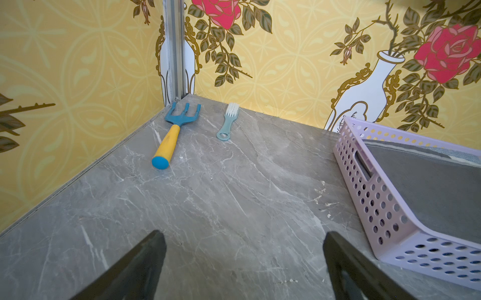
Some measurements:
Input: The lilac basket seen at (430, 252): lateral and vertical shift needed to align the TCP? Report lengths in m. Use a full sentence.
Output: The sideways and vertical offset from the gripper's axis to the lilac basket is 0.209 metres right and 0.096 metres down.
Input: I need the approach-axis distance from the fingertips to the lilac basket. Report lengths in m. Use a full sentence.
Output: For the fingertips to be even with the lilac basket, the arm must advance 0.053 metres.
